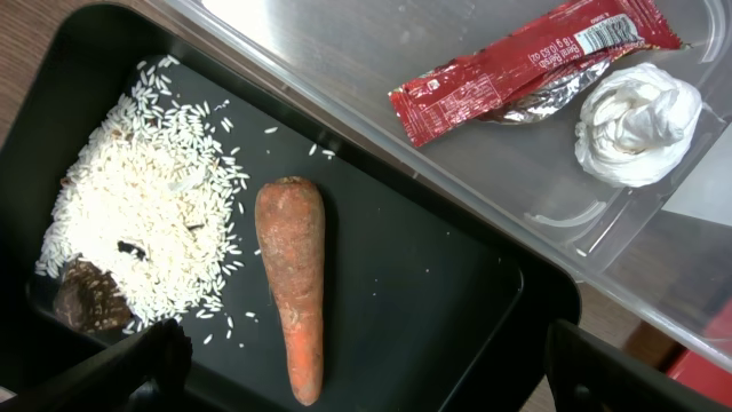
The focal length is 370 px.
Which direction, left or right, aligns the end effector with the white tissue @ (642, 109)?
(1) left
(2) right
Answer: 2
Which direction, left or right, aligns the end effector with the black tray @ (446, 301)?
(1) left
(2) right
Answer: 2
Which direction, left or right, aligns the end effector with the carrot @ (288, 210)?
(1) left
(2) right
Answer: 1
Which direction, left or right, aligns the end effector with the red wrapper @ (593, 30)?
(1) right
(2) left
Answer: 1
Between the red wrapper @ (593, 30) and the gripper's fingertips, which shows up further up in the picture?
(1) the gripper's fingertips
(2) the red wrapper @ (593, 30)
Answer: 2
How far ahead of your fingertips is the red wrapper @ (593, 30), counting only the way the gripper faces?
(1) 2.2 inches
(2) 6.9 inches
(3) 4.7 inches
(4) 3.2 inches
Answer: 3
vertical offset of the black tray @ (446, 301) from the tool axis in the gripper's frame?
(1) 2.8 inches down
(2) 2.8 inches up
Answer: 1
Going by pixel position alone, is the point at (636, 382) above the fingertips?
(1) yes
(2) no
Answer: 2
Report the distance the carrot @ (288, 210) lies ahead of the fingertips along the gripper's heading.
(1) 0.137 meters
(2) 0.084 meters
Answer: 2
